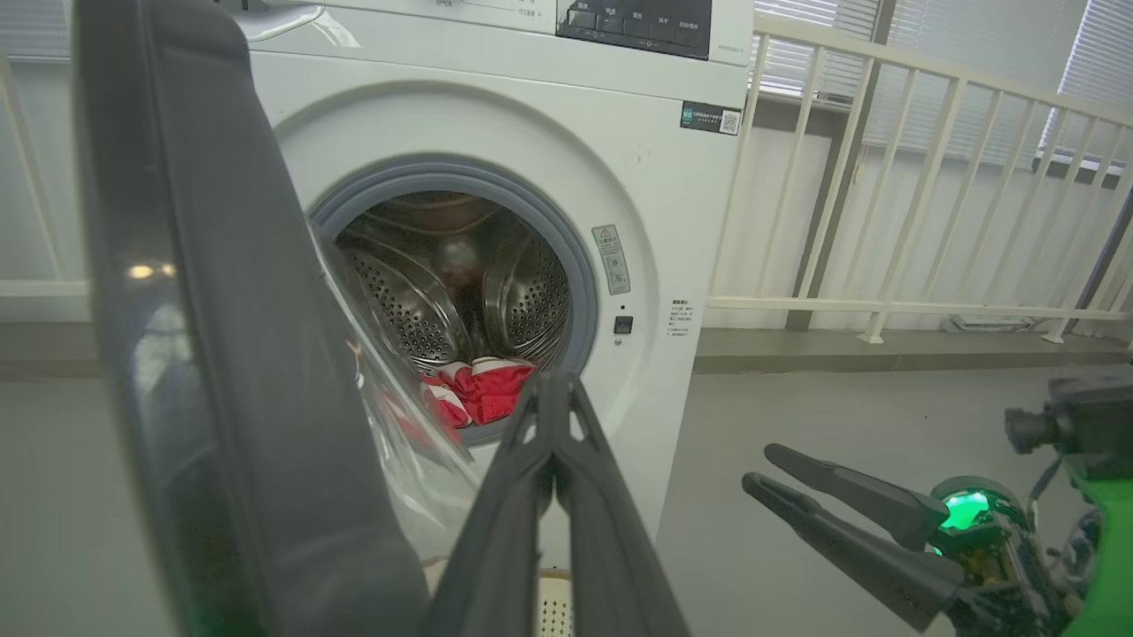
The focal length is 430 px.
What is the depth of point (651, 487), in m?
0.581
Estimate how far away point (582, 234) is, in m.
0.460
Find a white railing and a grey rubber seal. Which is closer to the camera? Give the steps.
White railing: pixel (1040, 299), depth: about 179.9 cm
Grey rubber seal: pixel (414, 173), depth: about 40.3 cm
Comparison: 40.3 < 179.9
Closer: grey rubber seal
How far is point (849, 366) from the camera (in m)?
1.502
